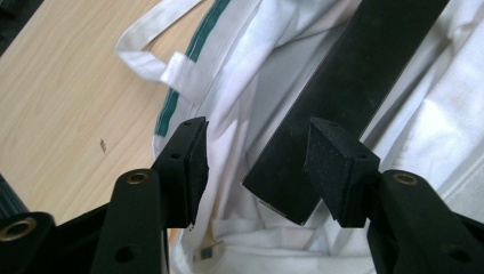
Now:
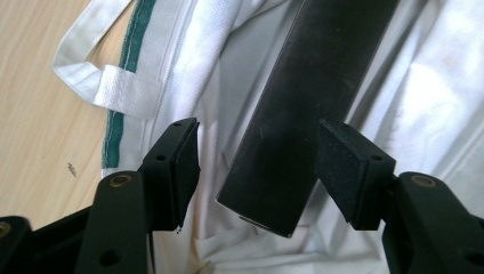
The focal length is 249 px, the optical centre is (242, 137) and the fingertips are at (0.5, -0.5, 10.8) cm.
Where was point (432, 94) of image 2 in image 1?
[440, 126]
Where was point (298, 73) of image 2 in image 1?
[330, 87]
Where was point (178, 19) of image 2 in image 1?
[236, 29]
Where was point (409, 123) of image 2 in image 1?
[418, 146]
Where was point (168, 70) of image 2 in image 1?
[219, 67]
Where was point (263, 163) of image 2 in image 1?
[288, 156]
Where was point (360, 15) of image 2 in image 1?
[387, 49]
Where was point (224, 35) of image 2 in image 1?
[269, 49]
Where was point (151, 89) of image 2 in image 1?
[203, 79]
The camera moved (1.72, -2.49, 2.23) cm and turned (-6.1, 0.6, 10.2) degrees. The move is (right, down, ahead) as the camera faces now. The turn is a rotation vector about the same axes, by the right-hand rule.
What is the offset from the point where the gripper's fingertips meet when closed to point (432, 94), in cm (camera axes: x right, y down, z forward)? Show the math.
Match in image 1: (440, 126)
Lens distortion: small
Corrected for the turn = (440, 126) rotated by (6.1, -0.6, -10.2) degrees = (432, 64)
Disparity in y = 64 - 94 = -30 px
Pixels from centre = 64 - 137 = -73 px
Depth = (focal length × move down - pixels from centre × move ahead) / disparity = (249 × (-2.49) - (-73) × 2.23) / (-30) = (-620.01 - (-162.79)) / (-30) = -457.22 / (-30) = 15.2 cm
Right of the camera ≈ 11.8 cm
Down from the camera ≈ -2.7 cm
Offset = (right, down, depth) - fingertips = (11.8, -2.7, 15.2) - (0.5, -0.5, 10.8) = (11.3, -2.2, 4.4) cm
Is that point where the fingertips would close? no
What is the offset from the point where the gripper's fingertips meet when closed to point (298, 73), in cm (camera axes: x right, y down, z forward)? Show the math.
Match in image 1: (330, 87)
Lens distortion: small
Corrected for the turn = (330, 87) rotated by (6.1, -0.6, -10.2) degrees = (317, 44)
Disparity in y = 44 - 73 = -29 px
Pixels from centre = 44 - 137 = -93 px
Depth = (focal length × move down - pixels from centre × move ahead) / disparity = (249 × (-2.49) - (-93) × 2.23) / (-29) = (-620.01 - (-207.39)) / (-29) = -412.62 / (-29) = 14.2 cm
Right of the camera = (x - centre x) × depth / focal length = (298 - 242) × 14.2 / 249 = 3.2 cm
Down from the camera = (y - centre y) × depth / focal length = (73 - 137) × 14.2 / 249 = -3.6 cm
Offset = (right, down, depth) - fingertips = (3.2, -3.6, 14.2) - (0.5, -0.5, 10.8) = (2.7, -3.1, 3.4) cm
Is that point where the fingertips would close? no
